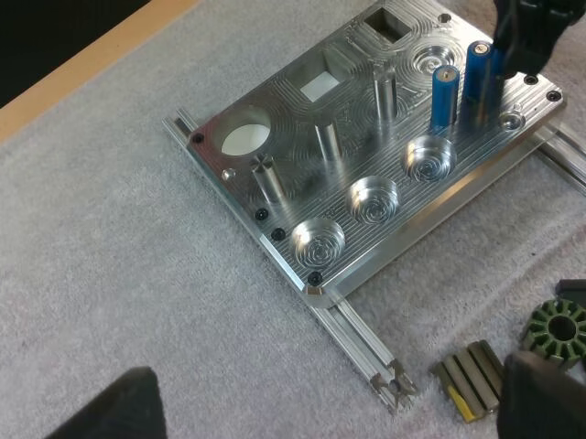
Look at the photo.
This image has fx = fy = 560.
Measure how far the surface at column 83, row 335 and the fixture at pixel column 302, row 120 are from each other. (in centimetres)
Roughly 25.2 centimetres.
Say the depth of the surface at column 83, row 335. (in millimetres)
Roughly 463 millimetres.
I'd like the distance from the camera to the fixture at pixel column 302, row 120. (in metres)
Roughly 0.448 metres.
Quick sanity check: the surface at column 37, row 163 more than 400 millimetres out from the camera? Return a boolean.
True
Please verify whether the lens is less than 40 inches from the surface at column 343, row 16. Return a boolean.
True
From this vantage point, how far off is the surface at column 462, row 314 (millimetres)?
Roughly 410 millimetres.
